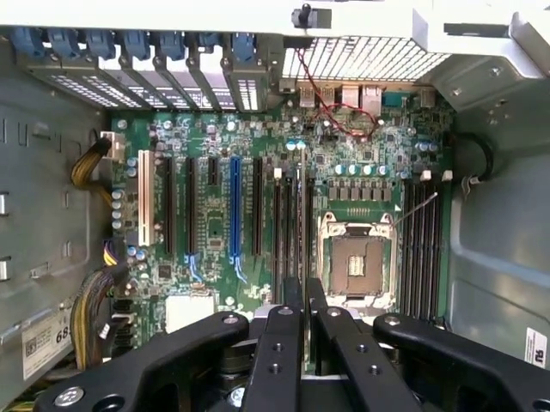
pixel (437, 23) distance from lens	18cm
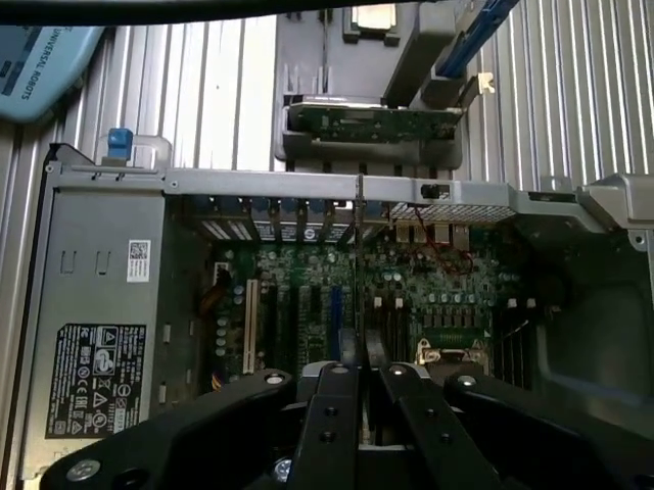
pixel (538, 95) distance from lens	48cm
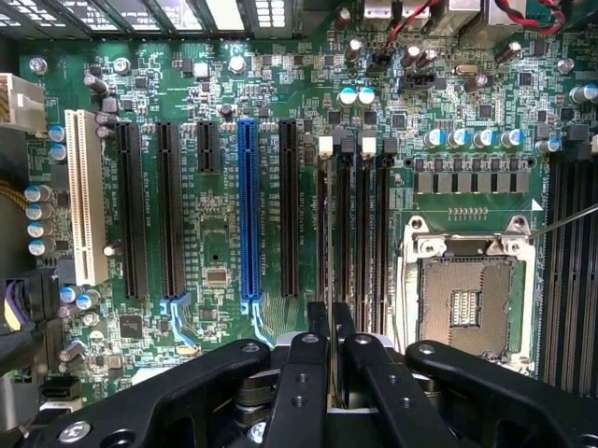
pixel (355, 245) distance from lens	20cm
